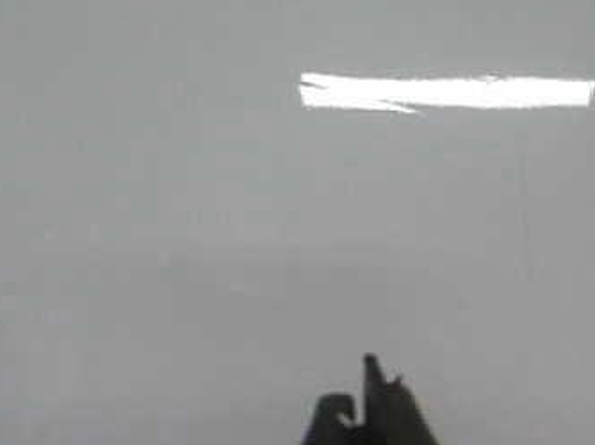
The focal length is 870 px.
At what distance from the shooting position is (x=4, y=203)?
0.370 metres

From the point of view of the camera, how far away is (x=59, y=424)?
377 millimetres

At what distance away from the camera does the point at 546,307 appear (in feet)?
1.161

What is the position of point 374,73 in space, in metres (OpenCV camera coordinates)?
(0.031, -0.060, 0.351)

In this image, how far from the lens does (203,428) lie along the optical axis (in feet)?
1.219

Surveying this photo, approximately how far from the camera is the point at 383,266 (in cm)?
35.8

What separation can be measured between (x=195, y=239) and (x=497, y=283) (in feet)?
0.412

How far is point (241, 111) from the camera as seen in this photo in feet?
1.173

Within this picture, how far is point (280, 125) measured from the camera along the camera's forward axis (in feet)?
1.170

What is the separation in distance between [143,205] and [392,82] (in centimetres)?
11.4

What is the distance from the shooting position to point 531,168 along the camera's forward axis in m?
0.349

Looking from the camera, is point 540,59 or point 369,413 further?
point 540,59

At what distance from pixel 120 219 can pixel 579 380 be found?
0.200 meters

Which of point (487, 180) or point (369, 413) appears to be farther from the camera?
point (487, 180)

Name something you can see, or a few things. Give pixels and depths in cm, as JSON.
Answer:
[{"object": "board", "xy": [57, 312], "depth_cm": 37.2}]

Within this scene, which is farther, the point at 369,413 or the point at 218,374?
the point at 218,374

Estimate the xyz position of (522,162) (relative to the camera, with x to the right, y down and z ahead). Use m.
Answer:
(0.091, -0.024, 0.349)
